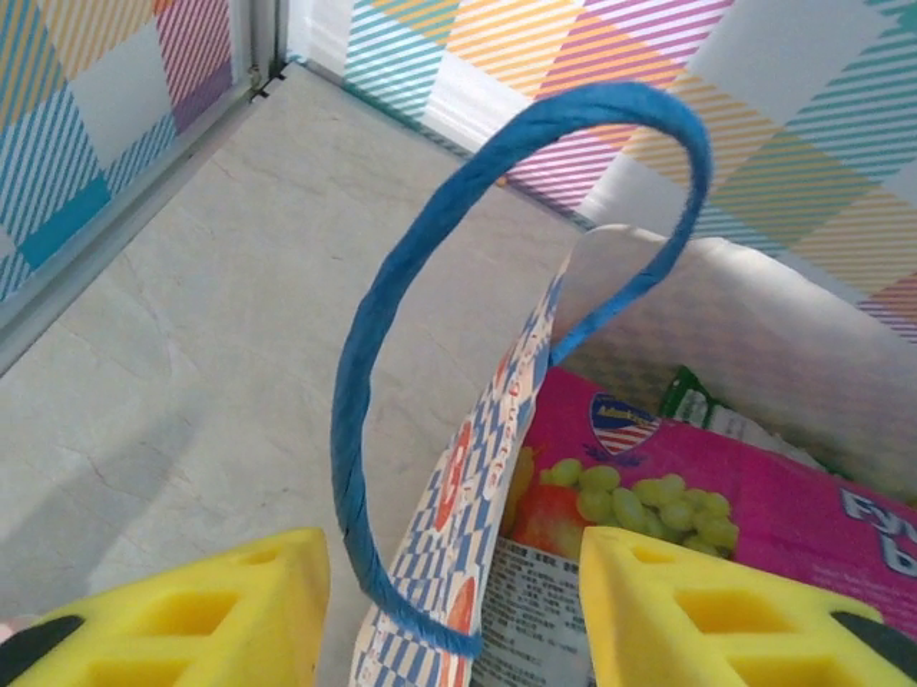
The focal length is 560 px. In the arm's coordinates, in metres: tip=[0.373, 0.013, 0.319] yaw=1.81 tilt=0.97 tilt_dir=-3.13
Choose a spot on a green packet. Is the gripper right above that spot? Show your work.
Green packet: pixel (689, 404)
Going straight down, the gripper lands at: (304, 616)
Error right in the image ≈ 0.164 m
Error up in the image ≈ 0.091 m
Image right, in the arm's axes = (cos(yaw), sin(yaw)) = (cos(1.81), sin(1.81)) = (-0.237, 0.972)
Image up, in the arm's axes = (-sin(yaw), cos(yaw)) = (-0.972, -0.237)
Move = error right × image right + error up × image up = 0.164 × (-0.237, 0.972) + 0.091 × (-0.972, -0.237) = (-0.127, 0.138) m
Target = tip + move = (0.373, 0.013) + (-0.127, 0.138) = (0.246, 0.151) m
Length of the move = √((-0.127)² + 0.138²) = 0.188 m
Lined up (within 0.02 m)? 0.188 ≥ 0.02, so no
